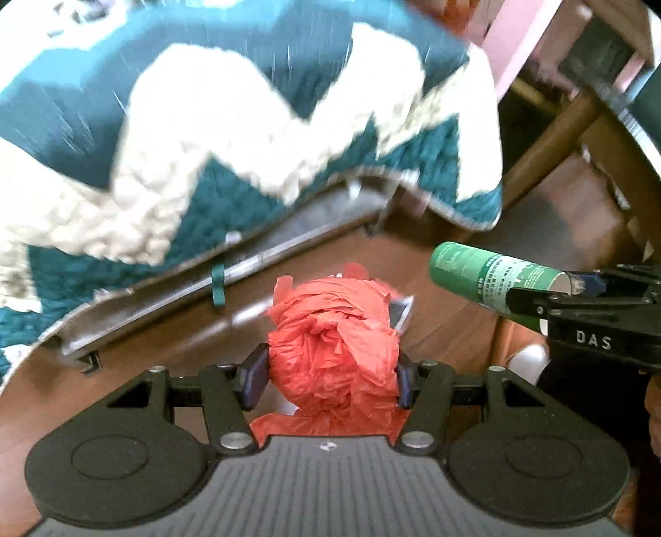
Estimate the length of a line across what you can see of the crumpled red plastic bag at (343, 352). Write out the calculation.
True size: about 5.4 cm
Edges: (268, 355), (399, 351)
Size in pixels = sqrt((399 - 268)^2 + (355 - 351)^2) = 131 px
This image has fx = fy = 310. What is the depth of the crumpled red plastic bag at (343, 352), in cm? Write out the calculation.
Depth = focal length * true size / size in pixels = 310 * 5.4 / 131 = 12.8 cm
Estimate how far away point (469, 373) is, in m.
0.47
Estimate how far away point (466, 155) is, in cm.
32.8
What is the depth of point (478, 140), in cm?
30.9
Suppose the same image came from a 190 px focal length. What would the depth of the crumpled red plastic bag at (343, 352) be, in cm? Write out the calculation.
Depth = focal length * true size / size in pixels = 190 * 5.4 / 131 = 7.8 cm
